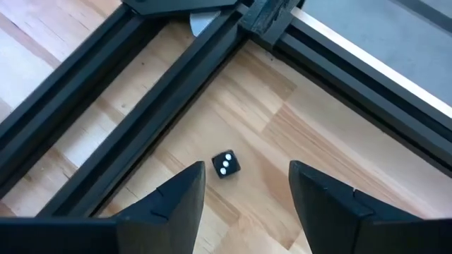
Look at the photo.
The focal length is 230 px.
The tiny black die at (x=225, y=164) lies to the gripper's left.
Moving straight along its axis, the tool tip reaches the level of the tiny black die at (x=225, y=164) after 2.0 centimeters.
